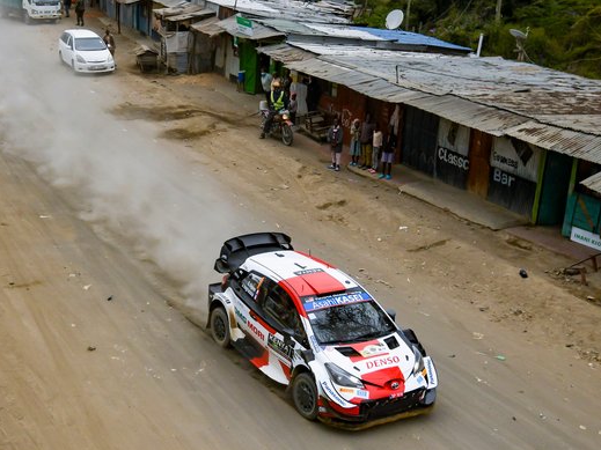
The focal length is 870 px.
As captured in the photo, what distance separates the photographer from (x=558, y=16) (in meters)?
35.4

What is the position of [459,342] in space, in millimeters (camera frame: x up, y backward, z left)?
(-1772, -13336, -2346)

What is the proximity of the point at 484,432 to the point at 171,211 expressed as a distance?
9438 mm

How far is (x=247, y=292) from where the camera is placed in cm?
1192

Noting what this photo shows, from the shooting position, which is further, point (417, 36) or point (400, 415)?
point (417, 36)

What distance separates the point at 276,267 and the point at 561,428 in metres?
4.08

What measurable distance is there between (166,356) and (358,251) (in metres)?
5.82

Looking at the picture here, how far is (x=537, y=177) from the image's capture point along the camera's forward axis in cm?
1856

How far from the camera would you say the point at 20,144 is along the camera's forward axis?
2285cm

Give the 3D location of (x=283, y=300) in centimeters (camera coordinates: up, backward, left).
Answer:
(-98, -1132, 24)

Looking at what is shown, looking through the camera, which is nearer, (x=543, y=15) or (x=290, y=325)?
(x=290, y=325)

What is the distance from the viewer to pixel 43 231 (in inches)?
663

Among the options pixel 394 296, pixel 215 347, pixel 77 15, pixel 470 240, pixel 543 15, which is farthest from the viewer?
pixel 77 15

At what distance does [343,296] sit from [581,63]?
21899 millimetres

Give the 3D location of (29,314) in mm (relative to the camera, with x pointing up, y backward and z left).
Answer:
(-1406, -13283, 4265)

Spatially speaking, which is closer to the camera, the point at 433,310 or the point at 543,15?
the point at 433,310

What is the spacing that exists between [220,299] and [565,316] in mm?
5842

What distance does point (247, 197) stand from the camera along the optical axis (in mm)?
19741

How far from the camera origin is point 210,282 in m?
14.8

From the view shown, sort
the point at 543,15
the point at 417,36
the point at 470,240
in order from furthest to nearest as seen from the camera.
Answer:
the point at 543,15, the point at 417,36, the point at 470,240

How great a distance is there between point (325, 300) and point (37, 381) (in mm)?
3985

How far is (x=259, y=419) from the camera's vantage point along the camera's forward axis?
1069 centimetres

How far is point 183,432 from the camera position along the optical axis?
1030 centimetres
